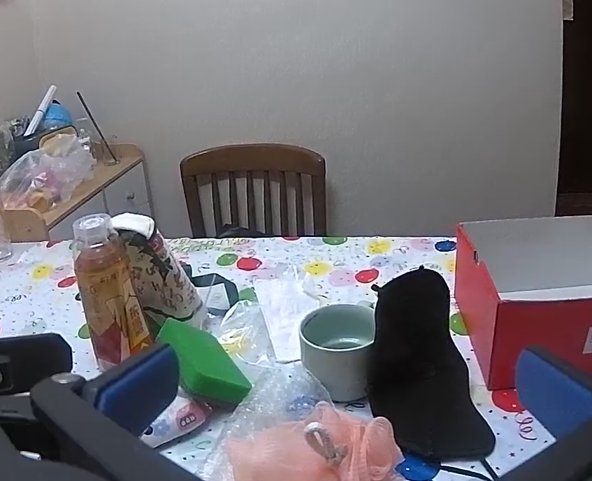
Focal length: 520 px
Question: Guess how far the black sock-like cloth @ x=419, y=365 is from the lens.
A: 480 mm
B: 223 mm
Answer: A

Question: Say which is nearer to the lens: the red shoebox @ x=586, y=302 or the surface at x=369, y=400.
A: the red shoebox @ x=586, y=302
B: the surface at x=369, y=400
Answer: A

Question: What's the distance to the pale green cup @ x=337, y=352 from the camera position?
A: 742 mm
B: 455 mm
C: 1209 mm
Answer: B

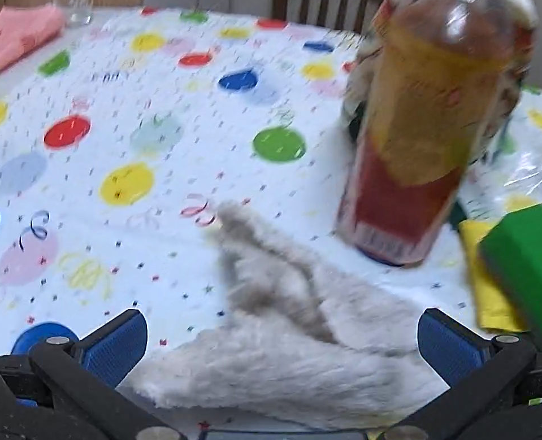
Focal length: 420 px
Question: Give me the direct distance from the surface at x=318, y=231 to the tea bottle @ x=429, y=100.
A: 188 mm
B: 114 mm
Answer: B

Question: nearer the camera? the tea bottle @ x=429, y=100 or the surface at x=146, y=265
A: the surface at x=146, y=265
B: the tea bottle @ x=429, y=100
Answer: B

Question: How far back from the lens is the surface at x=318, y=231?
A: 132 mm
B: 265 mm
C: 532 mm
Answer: B

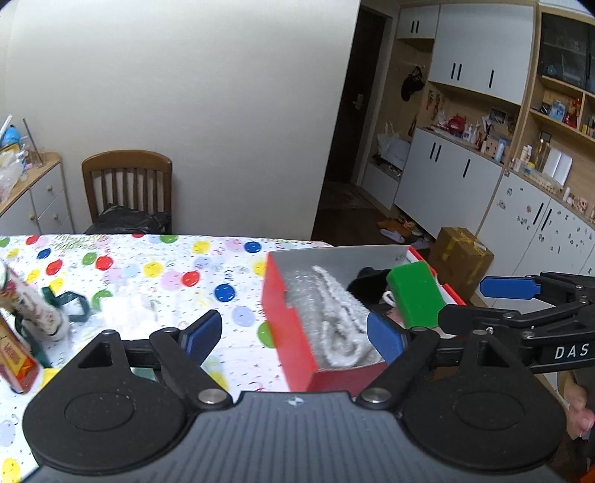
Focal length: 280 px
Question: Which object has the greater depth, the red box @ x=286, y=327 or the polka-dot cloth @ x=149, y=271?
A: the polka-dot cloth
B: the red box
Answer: A

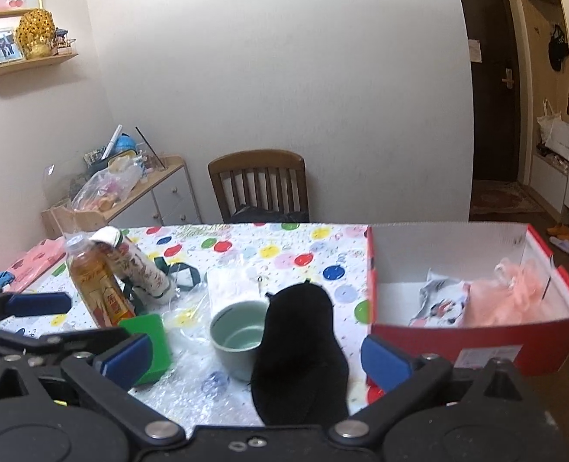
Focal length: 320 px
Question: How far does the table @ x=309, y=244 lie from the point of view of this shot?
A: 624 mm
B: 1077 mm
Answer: A

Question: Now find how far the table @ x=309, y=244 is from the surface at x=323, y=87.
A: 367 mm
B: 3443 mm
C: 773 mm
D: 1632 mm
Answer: C

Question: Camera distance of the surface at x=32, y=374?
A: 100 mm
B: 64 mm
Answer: B

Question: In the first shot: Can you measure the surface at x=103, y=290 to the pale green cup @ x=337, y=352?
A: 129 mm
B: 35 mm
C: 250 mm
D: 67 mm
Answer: C

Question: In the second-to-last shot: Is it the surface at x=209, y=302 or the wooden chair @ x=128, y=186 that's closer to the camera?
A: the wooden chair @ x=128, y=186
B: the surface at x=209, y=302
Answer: B

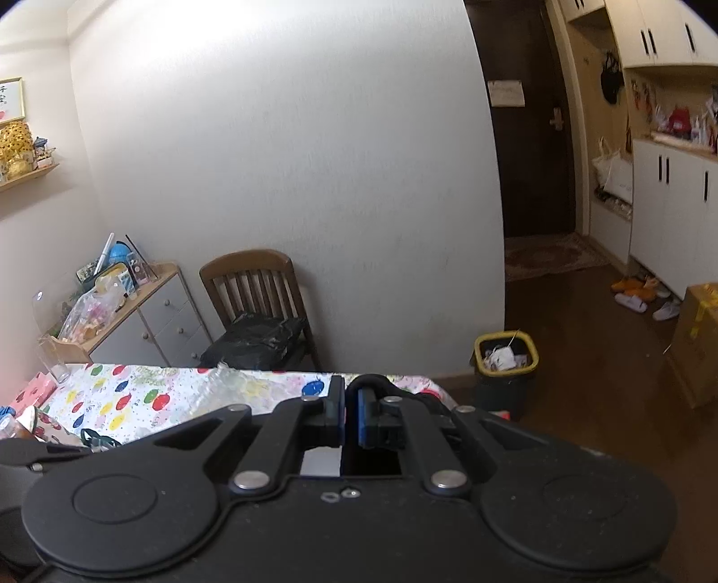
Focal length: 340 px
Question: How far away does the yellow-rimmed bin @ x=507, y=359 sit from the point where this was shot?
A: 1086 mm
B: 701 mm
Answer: A

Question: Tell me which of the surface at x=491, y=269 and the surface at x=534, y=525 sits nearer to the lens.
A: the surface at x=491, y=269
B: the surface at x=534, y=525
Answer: B

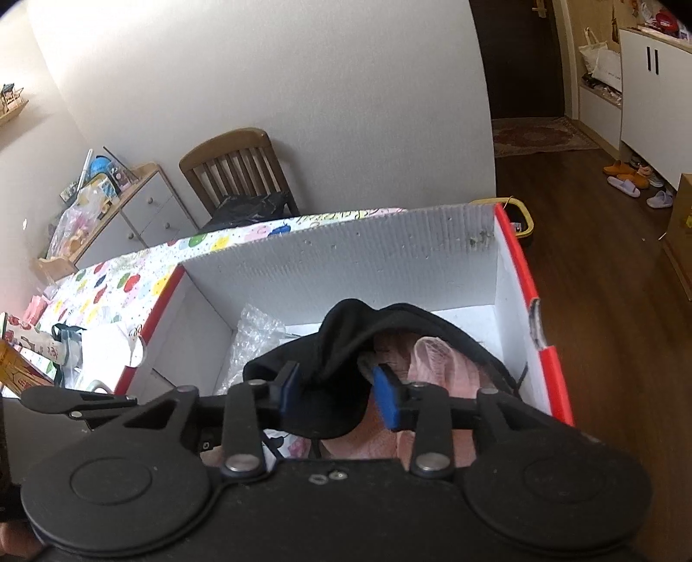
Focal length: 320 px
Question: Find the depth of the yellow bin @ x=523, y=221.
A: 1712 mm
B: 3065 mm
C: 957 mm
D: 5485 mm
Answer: C

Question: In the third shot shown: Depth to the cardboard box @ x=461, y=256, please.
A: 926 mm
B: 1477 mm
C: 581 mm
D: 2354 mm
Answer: B

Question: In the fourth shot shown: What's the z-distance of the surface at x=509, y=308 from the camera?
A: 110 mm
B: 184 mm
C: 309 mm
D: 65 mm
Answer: C

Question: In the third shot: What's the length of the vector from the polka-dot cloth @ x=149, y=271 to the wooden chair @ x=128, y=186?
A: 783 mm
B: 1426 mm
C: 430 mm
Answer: A

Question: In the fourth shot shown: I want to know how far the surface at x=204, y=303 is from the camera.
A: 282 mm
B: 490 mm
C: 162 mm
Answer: B

